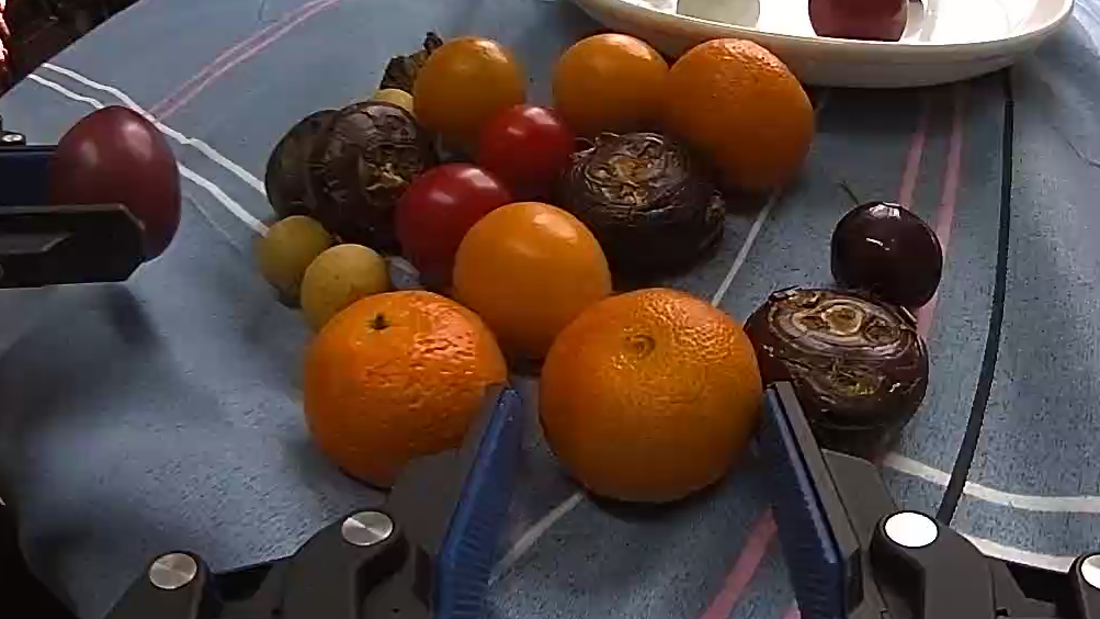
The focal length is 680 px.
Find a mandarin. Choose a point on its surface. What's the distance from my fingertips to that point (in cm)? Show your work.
Where the fingertips would meet: at (647, 416), depth ~ 12.9 cm
Mandarin: at (649, 395), depth ~ 11.6 cm
Ahead = object depth - fingertip depth = 11.6 - 12.9 = -1.3 cm
Right of the fingertips ~ 0.0 cm
Down from the fingertips ~ -0.8 cm
Total distance = sqrt(ahead**2 + right**2 + down**2) = sqrt((-1.3)**2 + 0.0**2 + (-0.8)**2) = 1.5 cm
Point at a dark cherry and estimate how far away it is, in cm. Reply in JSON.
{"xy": [887, 255], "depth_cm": 15.5}
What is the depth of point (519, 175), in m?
0.184
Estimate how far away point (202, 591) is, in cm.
5.9
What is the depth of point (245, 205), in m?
0.209
